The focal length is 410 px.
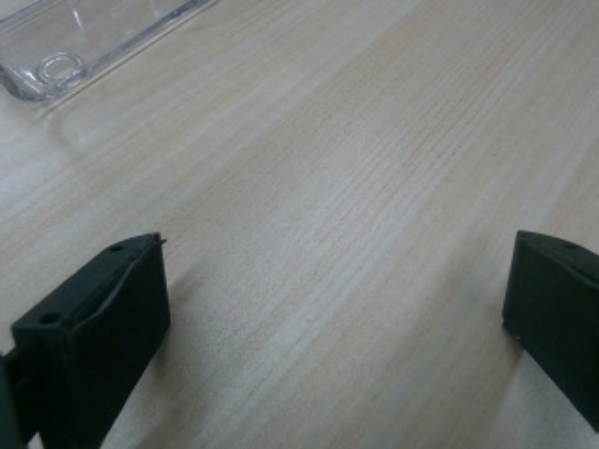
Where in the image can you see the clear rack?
(49, 57)

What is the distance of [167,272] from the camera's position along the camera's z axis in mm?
111

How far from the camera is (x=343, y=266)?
112mm

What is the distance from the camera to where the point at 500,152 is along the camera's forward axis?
0.131m

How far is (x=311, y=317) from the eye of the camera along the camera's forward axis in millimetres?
106

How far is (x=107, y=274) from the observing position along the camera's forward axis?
71 millimetres

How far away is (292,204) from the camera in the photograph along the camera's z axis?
0.122 m

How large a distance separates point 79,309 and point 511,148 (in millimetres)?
130

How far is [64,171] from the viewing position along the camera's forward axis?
5.05 inches

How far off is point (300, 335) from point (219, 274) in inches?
1.09

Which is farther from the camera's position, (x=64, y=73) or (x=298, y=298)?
(x=64, y=73)

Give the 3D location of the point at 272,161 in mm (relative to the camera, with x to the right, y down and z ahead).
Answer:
(-9, -20, 130)

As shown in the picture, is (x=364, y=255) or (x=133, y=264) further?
(x=364, y=255)

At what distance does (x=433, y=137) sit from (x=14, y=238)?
13.2 centimetres

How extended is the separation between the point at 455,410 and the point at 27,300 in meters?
0.113

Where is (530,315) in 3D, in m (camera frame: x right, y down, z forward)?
(0.046, 0.018, 0.080)

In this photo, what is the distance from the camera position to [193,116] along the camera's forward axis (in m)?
0.139

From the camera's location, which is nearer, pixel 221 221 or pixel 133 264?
pixel 133 264
